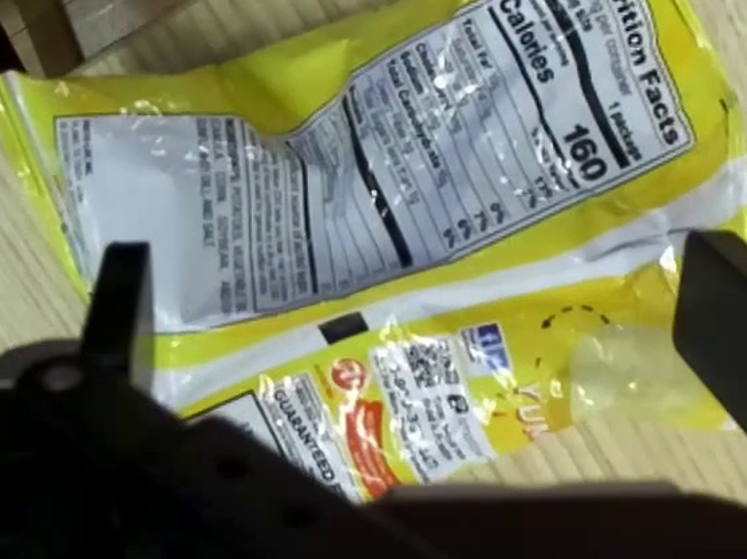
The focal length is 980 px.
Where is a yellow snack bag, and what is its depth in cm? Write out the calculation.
Pixel: (491, 135)
Opposite edges: (338, 20), (489, 462)
Apparent span = √((489 - 338)² + (462 - 20)²) = 467 px
Real span ≈ 10.4 cm
Distance from the camera = focal length · real span / apparent span = 980 · 10.4 / 467 = 21.8 cm
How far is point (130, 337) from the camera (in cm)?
12.7
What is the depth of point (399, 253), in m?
0.21
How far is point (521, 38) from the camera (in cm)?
19.9
